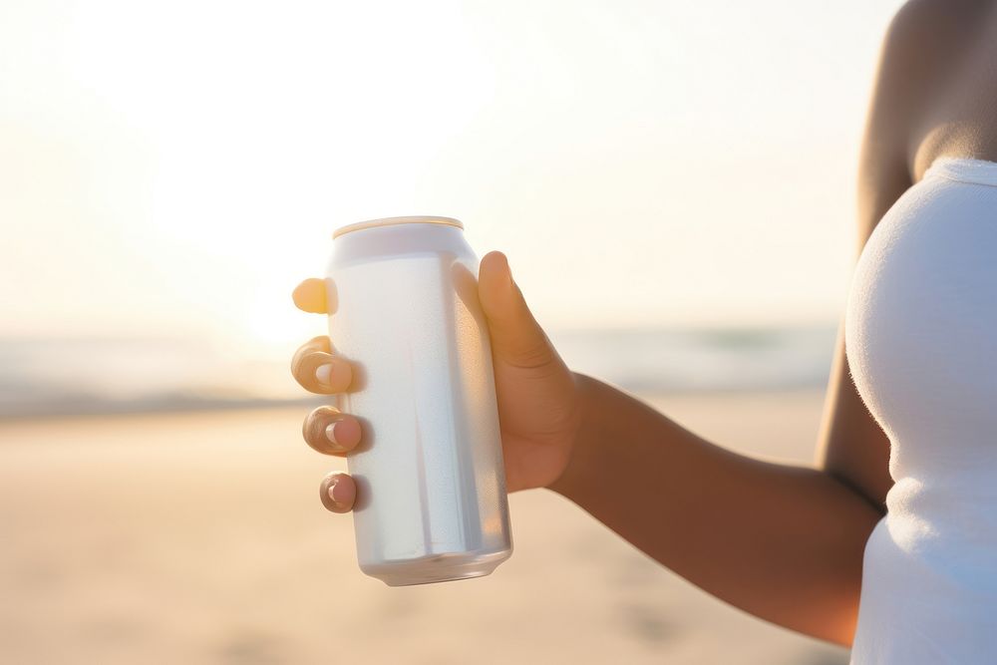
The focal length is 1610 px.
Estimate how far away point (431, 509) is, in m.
0.659
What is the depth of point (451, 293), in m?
0.670
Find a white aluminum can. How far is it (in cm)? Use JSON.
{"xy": [419, 400], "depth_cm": 65.9}
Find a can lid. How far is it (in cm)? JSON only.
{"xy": [395, 222], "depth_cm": 67.2}
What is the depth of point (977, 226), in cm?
64.0
